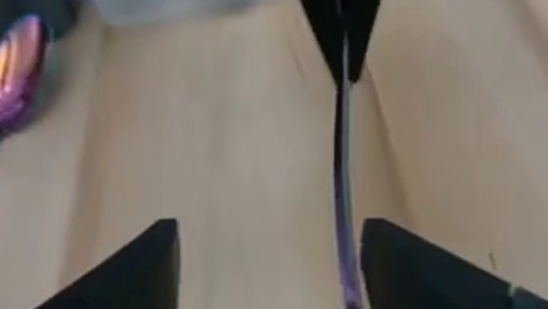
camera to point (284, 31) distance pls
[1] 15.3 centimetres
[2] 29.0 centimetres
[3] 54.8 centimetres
2
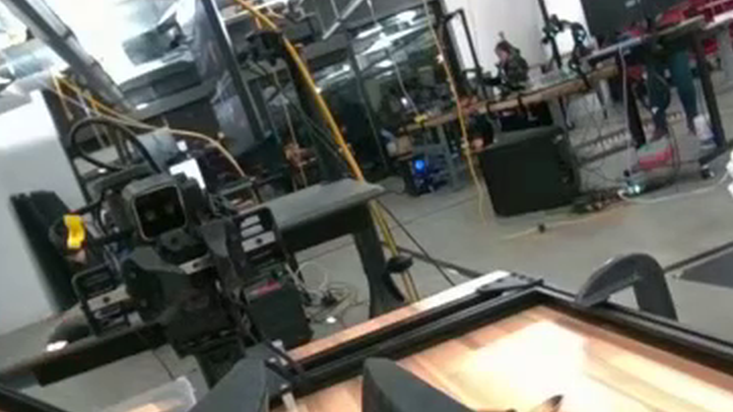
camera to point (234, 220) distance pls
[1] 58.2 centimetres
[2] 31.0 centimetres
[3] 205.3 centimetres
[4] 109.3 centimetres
1
